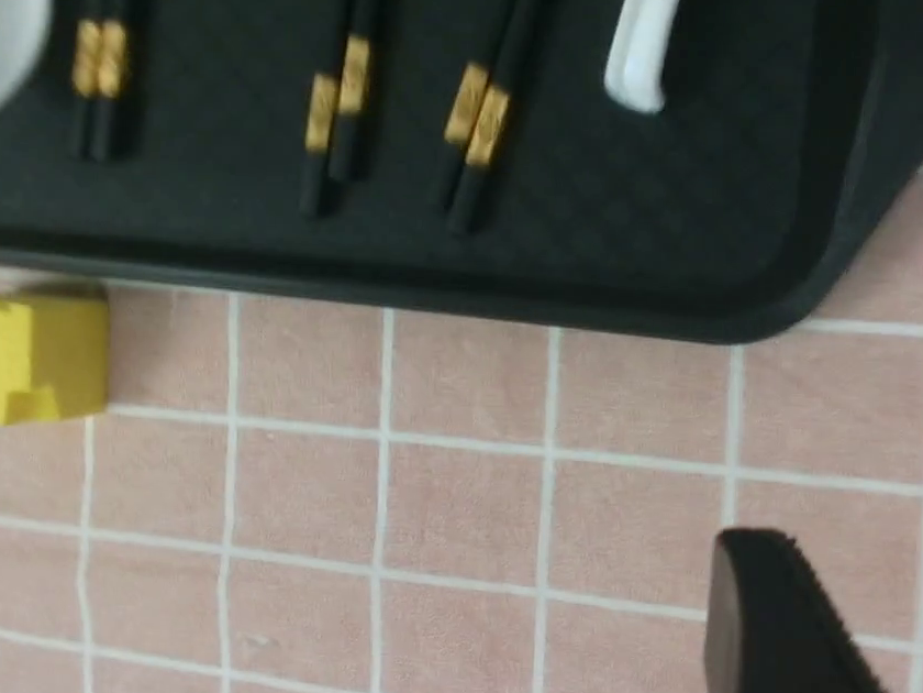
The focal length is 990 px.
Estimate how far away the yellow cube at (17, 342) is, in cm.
29.6
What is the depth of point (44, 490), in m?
0.331
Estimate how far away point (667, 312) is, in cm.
26.6
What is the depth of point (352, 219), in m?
0.297
